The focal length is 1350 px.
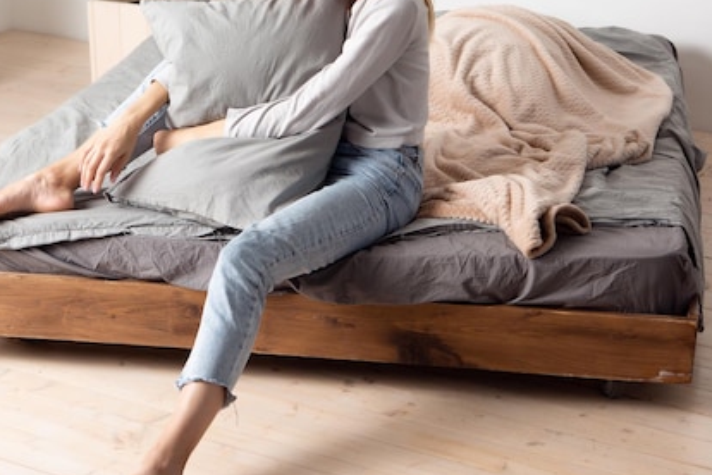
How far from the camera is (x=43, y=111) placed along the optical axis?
14.6ft

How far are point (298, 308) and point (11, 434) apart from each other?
0.60 meters

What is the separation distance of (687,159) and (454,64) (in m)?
0.63

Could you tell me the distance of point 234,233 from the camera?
2.68 m

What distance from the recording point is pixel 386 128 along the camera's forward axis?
273 centimetres

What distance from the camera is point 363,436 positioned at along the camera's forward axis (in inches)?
100

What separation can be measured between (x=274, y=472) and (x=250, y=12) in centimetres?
100

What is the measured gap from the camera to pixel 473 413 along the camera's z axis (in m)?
2.62

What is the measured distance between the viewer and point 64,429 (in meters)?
2.55

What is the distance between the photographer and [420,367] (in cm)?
280

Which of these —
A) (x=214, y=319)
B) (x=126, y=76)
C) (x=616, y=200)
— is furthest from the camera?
(x=126, y=76)

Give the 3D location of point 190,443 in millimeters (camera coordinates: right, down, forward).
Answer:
(-284, 352, 2312)

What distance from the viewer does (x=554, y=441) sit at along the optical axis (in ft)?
8.29

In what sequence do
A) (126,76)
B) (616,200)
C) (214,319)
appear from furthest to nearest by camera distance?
(126,76)
(616,200)
(214,319)

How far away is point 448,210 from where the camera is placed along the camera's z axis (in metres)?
2.76

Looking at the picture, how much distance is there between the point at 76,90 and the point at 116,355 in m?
2.01

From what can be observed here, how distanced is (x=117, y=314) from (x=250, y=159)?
0.41 metres

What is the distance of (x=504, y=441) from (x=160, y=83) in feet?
3.46

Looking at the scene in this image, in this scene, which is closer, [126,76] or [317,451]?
[317,451]

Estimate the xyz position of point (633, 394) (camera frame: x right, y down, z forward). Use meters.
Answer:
(0.56, 0.32, 2.71)

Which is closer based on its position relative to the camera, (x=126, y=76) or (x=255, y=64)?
(x=255, y=64)

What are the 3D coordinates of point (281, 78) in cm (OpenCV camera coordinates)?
(-15, -33, 278)
